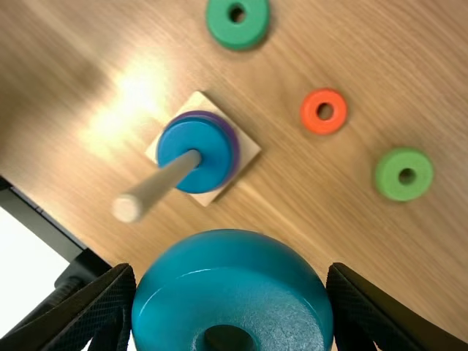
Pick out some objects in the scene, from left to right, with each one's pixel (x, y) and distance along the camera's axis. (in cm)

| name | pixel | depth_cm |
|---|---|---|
| blue ring | [197, 133] | 23.9 |
| purple ring | [230, 134] | 25.2 |
| orange ring | [310, 119] | 26.6 |

